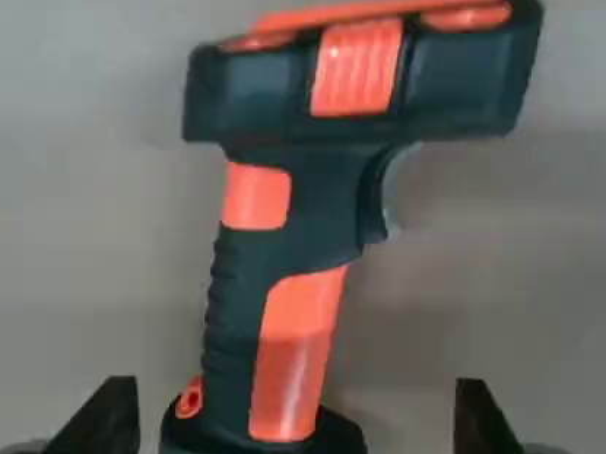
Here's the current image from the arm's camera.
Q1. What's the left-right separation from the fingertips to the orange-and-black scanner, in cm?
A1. Right: 0.4 cm.

